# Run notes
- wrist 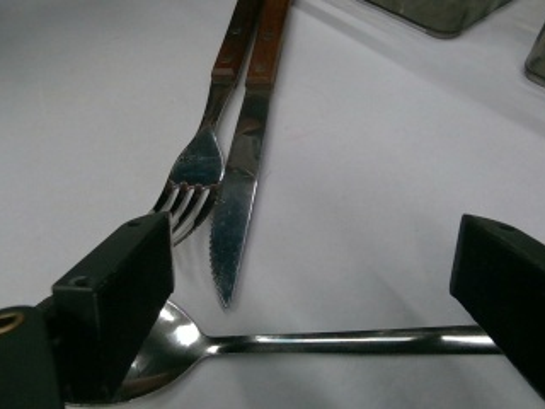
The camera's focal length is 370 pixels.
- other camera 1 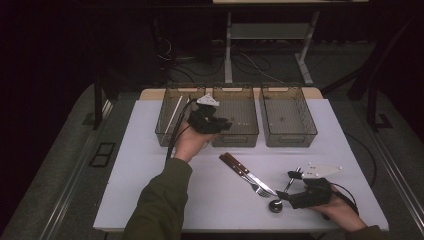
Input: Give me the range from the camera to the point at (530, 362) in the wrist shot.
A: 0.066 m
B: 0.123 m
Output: A: 0.066 m
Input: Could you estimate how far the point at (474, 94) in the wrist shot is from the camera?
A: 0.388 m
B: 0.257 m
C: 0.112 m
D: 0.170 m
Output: D: 0.170 m
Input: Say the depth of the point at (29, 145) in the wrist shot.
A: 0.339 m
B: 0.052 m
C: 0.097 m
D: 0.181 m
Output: D: 0.181 m
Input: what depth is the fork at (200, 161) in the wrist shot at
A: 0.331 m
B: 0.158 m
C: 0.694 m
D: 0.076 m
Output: B: 0.158 m
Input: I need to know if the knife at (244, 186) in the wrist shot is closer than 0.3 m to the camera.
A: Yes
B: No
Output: A: Yes
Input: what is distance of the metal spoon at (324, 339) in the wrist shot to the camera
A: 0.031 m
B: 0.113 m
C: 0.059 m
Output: B: 0.113 m
